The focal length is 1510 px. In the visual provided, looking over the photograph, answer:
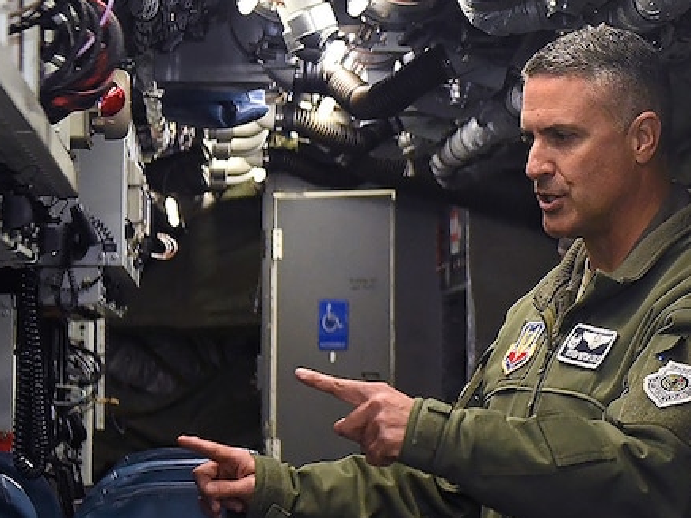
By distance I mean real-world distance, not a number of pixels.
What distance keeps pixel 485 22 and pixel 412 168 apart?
409 cm

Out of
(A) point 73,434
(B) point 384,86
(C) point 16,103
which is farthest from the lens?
(B) point 384,86

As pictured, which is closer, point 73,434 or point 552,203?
point 552,203

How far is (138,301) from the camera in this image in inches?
433

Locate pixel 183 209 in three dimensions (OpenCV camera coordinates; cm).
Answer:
(-119, -35, 1112)

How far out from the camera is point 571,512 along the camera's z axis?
2310mm

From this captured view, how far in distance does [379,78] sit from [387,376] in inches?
123

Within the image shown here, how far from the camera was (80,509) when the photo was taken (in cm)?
372

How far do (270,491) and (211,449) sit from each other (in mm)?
134

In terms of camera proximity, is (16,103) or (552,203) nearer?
(16,103)

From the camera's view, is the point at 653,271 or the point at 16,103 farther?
the point at 653,271

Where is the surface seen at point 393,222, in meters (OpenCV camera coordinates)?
(0.33, -0.24, 10.21)

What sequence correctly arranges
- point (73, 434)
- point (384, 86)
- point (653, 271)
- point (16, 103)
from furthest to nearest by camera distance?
point (384, 86) > point (73, 434) > point (653, 271) > point (16, 103)

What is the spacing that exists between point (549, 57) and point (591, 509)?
924 millimetres

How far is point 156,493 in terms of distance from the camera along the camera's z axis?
12.2 feet

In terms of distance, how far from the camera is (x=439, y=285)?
1026 cm

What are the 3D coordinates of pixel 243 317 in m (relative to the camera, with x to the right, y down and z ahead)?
(-0.75, 0.44, 11.14)

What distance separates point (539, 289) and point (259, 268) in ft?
26.9

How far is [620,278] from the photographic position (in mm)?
2583

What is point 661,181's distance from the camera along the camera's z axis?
2731mm

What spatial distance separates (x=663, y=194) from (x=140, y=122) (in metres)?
3.91

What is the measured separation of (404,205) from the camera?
10261mm

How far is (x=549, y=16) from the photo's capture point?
5239mm
